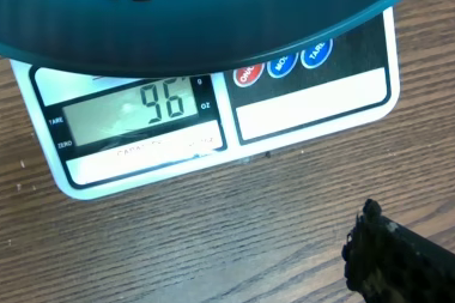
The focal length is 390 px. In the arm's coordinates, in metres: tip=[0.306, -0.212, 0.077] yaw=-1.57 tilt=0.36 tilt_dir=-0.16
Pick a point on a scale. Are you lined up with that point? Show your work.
Scale: at (132, 131)
Going straight down, the gripper lands at: (163, 158)
Gap right in the image ≈ -0.013 m
Gap up in the image ≈ 0.012 m
Image right, in the arm's axes = (cos(yaw), sin(yaw)) = (cos(-1.57), sin(-1.57)) = (0.001, -1.000)
Image up, in the arm's axes = (-sin(yaw), cos(yaw)) = (1.000, 0.001)
Move = gap right × image right + gap up × image up = -0.013 × (0.001, -1.000) + 0.012 × (1.000, 0.001) = (0.012, 0.013) m
New position = tip + move = (0.306, -0.212) + (0.012, 0.013) = (0.318, -0.199) m
Distance to move = √(0.012² + 0.013²) = 0.018 m
Lined up (within 0.02 m)? 0.018 < 0.02, so yes
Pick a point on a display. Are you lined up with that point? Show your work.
Display: at (156, 103)
Going straight down, the gripper lands at: (163, 158)
Gap right in the image ≈ -0.003 m
Gap up in the image ≈ 0.024 m
Image right, in the arm's axes = (cos(yaw), sin(yaw)) = (cos(-1.57), sin(-1.57)) = (0.001, -1.000)
Image up, in the arm's axes = (-sin(yaw), cos(yaw)) = (1.000, 0.001)
Move = gap right × image right + gap up × image up = -0.003 × (0.001, -1.000) + 0.024 × (1.000, 0.001) = (0.024, 0.003) m
New position = tip + move = (0.306, -0.212) + (0.024, 0.003) = (0.330, -0.209) m
Distance to move = √(0.024² + 0.003²) = 0.024 m
Lined up (within 0.02 m)? 0.024 ≥ 0.02, so no
